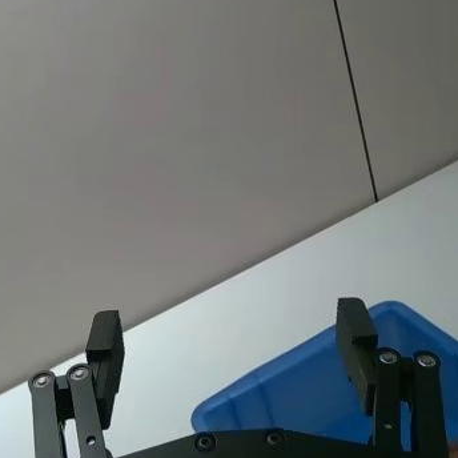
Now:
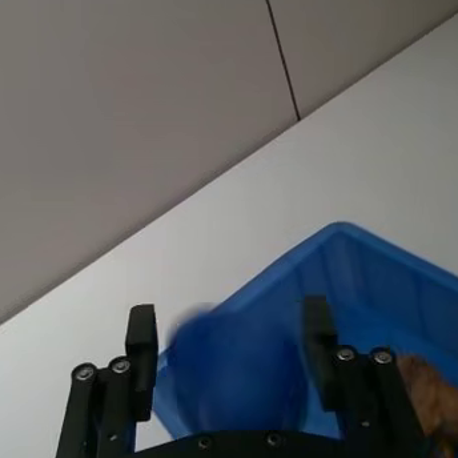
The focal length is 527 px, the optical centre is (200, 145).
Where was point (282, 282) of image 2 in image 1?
[331, 349]
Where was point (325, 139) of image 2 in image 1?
[398, 222]
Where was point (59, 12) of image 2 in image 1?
[164, 86]
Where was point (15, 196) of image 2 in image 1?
[108, 239]
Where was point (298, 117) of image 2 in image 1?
[376, 198]
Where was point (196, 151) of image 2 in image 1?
[272, 219]
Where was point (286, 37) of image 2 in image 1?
[369, 123]
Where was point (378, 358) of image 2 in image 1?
on the gripper
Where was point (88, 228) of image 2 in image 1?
[166, 277]
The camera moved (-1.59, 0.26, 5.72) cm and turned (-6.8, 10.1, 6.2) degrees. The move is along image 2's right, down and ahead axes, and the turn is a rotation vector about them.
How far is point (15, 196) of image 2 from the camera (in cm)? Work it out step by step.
Match in image 1: (108, 239)
Lens distortion: small
Corrected for the turn = (108, 239) rotated by (6.8, -10.1, -6.2) degrees = (18, 193)
Shift in x = 18 − 15 = 3 px, too small to triangulate
Estimated depth ≈ 49.2 cm
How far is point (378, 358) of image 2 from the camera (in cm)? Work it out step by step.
Match in image 1: it moves with the camera, so can't triangulate
Estimated depth ≈ 15.7 cm
